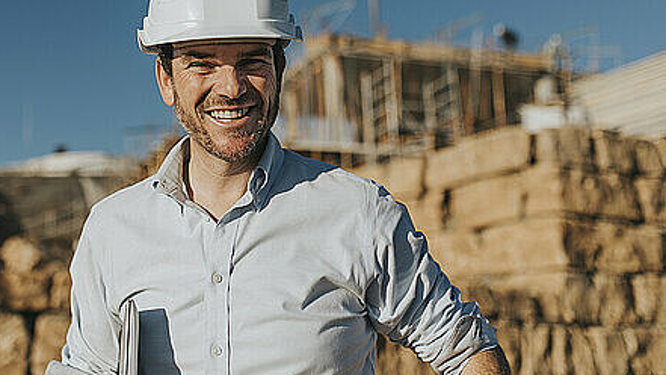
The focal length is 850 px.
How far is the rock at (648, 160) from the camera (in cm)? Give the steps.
Edge pixels: (647, 140), (647, 176)
True size ≈ 31.5 cm
Apparent size = 176 - 140 = 36 px
Depth = focal length · true size / apparent size = 850 · 31.5 / 36 = 743.8 cm
